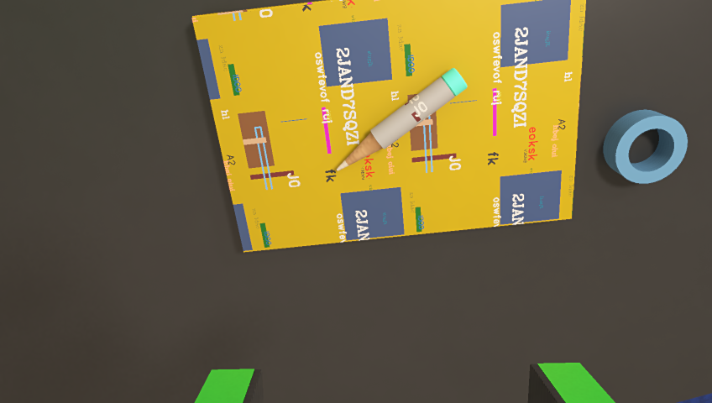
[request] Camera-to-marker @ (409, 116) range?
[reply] 327 millimetres, roughly.
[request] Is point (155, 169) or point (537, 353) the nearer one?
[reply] Point (155, 169) is closer to the camera.
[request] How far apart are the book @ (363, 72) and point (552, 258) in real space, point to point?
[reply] Roughly 219 millimetres.
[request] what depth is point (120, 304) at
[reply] 424 millimetres from the camera.
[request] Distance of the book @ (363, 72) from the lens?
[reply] I'd estimate 331 millimetres.
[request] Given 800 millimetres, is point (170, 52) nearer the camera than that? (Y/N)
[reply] Y.
